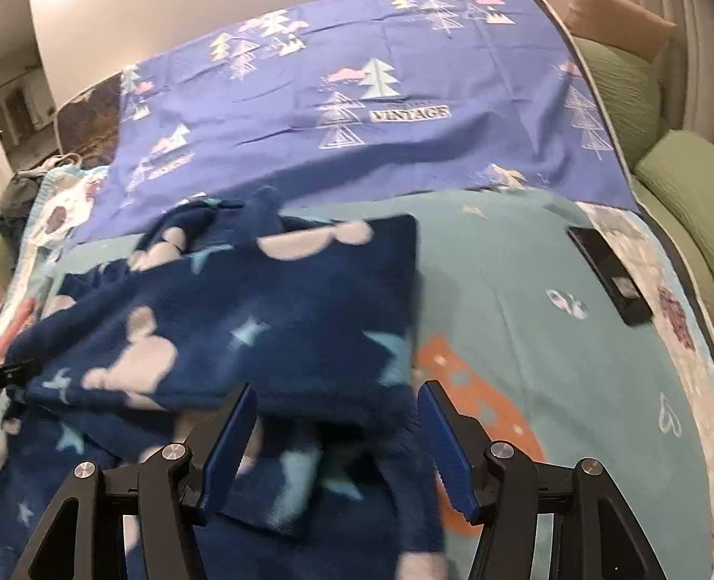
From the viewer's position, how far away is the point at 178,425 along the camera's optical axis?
0.164 meters

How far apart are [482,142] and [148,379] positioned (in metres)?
0.651

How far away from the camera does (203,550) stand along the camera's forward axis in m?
0.109

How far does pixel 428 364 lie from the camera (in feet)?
0.695

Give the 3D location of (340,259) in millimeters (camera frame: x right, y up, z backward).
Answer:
(-11, 21, -226)

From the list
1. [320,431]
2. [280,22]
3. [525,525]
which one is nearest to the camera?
[525,525]

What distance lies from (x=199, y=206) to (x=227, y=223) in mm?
50

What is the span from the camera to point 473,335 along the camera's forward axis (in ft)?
0.759

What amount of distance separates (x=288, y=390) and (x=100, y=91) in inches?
54.68

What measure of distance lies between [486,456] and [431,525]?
0.077 meters

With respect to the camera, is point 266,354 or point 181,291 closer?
point 266,354

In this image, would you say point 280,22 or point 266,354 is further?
point 280,22

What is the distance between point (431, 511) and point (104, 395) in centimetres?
20.9

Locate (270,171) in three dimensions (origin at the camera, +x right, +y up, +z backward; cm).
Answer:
(-15.8, 22.2, -56.6)

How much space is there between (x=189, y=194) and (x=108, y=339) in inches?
18.96

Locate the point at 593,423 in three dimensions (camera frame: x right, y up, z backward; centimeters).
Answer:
(16.4, -8.8, -16.7)

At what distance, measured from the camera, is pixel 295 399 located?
154mm

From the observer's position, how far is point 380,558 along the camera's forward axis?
10.6cm

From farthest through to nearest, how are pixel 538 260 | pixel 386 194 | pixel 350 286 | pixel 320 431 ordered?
pixel 386 194 → pixel 538 260 → pixel 350 286 → pixel 320 431

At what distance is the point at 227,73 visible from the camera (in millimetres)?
769

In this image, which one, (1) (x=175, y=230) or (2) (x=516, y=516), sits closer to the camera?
(2) (x=516, y=516)

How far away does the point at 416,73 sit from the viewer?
0.642 metres

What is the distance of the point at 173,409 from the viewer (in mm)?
160
